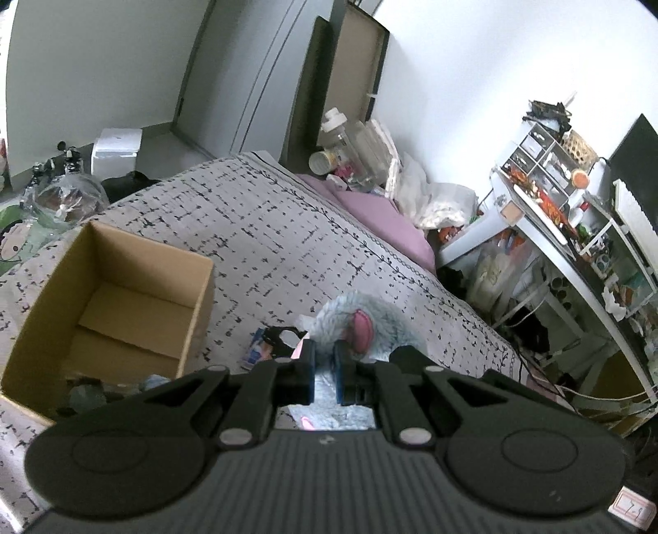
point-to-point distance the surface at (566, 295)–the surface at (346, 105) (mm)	891
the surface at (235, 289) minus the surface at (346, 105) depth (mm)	-401
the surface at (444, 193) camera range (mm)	738
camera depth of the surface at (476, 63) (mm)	676
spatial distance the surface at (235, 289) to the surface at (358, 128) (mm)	514
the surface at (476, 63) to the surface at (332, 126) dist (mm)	522
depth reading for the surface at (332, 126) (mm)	667
